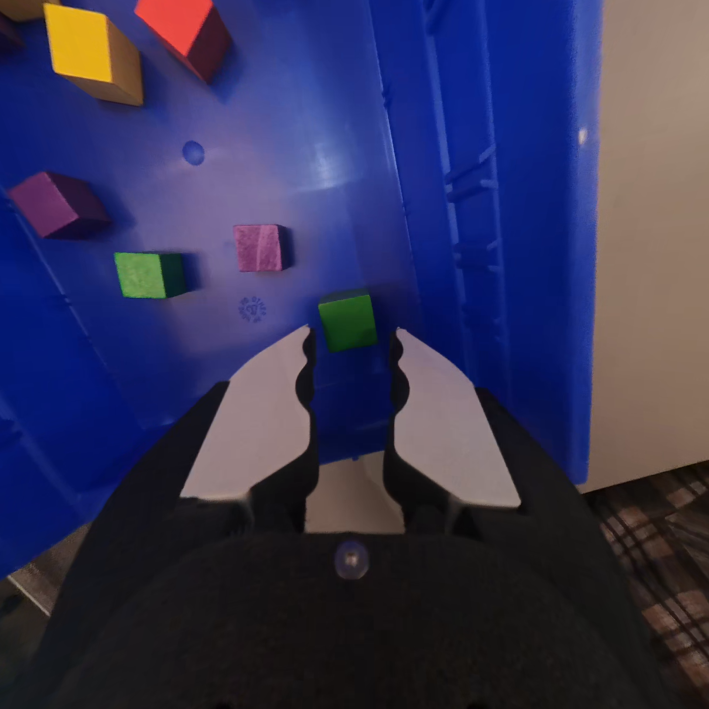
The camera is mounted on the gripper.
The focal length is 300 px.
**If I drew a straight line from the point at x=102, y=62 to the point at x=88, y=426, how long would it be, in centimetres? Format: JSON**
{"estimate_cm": 15.9}

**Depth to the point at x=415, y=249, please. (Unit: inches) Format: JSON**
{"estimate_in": 6.0}

